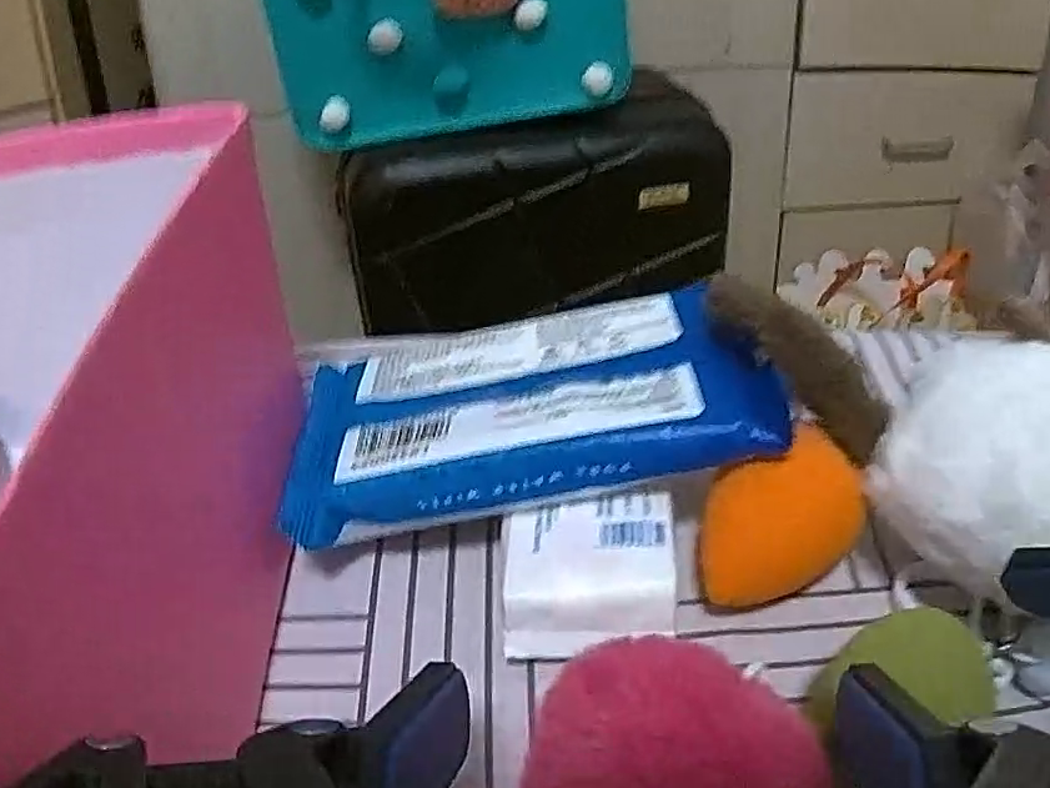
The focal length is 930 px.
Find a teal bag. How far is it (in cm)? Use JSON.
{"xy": [428, 1], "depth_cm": 66.0}
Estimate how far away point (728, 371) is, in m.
0.227
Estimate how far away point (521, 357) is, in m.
0.248
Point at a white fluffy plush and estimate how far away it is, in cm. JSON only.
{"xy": [1010, 446], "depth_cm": 19.1}
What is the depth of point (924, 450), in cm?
20.2
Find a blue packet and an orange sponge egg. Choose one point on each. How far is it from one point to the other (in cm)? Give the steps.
Blue packet: at (616, 395), depth ≈ 22.3 cm
Orange sponge egg: at (782, 520), depth ≈ 21.5 cm
Difference in the image plane ≈ 4.9 cm
Depth difference = 22.3 − 21.5 = 0.8 cm
Total distance = √(difference in the image plane² + depth difference²) = √(4.9² + 0.8²) = 5.0 cm
